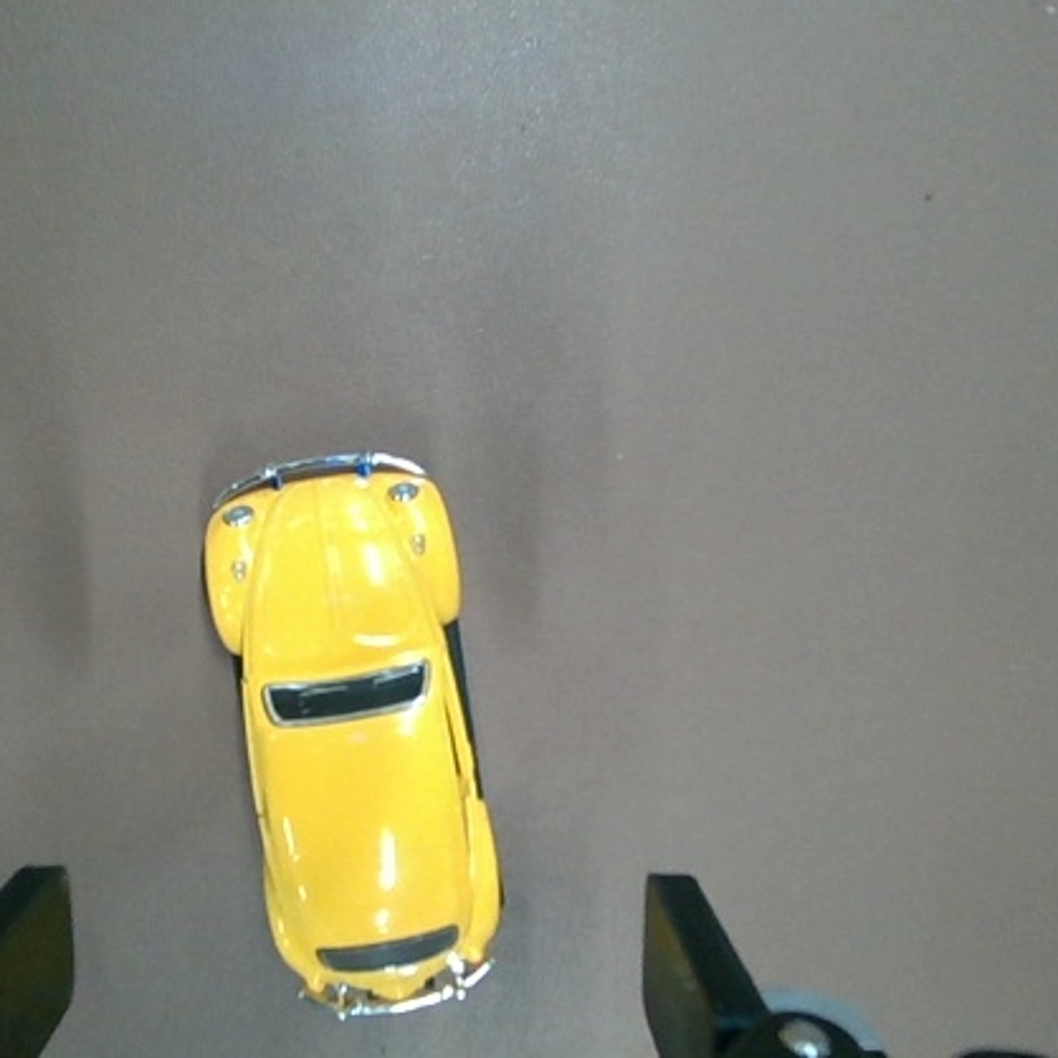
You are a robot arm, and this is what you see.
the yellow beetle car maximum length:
0.108 meters
